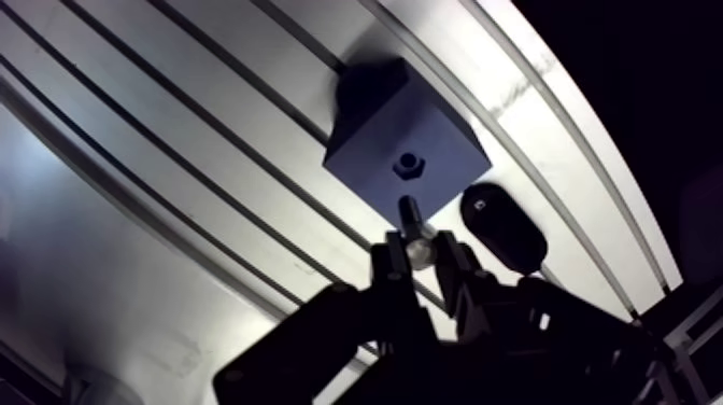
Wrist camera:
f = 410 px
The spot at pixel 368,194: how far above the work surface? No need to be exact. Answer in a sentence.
Measured up from the work surface, the spot at pixel 368,194 is at 7 centimetres.

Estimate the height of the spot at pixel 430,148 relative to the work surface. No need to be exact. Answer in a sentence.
Measured up from the work surface, the spot at pixel 430,148 is at 7 centimetres.

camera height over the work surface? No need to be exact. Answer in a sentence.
The lens's height over the work surface is 30 centimetres.

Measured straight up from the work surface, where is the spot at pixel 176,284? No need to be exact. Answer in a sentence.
The spot at pixel 176,284 is 0 centimetres above the work surface.

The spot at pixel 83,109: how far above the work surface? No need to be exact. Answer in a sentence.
The spot at pixel 83,109 is 0 centimetres above the work surface.

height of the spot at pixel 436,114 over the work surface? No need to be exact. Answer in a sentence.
The spot at pixel 436,114 is 7 centimetres above the work surface.

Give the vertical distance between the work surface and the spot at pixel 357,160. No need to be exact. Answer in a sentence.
Measured up from the work surface, the spot at pixel 357,160 is at 7 centimetres.

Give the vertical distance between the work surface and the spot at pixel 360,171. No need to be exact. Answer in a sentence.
Relative to the work surface, the height of the spot at pixel 360,171 is 7 centimetres.

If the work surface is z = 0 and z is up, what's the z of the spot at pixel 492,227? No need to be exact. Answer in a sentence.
The spot at pixel 492,227 is 2 centimetres above the work surface.

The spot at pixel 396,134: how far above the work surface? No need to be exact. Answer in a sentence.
Relative to the work surface, the height of the spot at pixel 396,134 is 7 centimetres.

